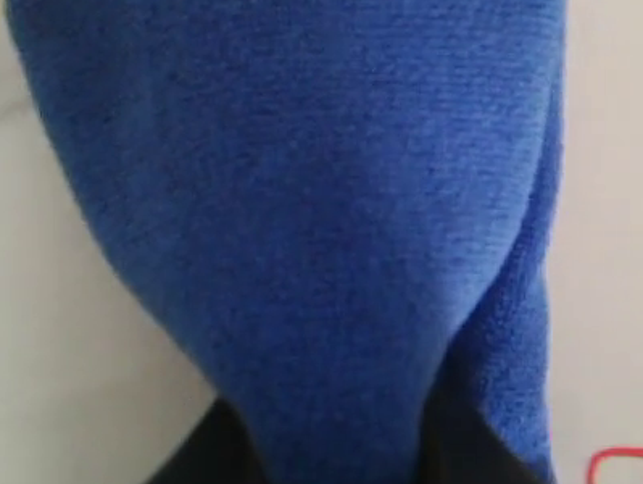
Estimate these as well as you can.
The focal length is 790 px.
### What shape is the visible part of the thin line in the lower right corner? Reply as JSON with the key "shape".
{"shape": "rounded corner"}

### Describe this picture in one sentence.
A blurry close-up shows a blue cloth narrowing toward dark shapes at the bottom edge, in front of a pale surface with a bit of a red line at the lower right.

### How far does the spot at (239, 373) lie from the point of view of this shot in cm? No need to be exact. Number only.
9

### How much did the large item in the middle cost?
Can't tell from the photo.

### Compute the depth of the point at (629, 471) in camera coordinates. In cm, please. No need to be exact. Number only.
15

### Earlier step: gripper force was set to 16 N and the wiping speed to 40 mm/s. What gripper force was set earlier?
16 N

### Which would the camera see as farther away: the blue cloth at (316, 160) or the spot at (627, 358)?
spot at (627, 358)

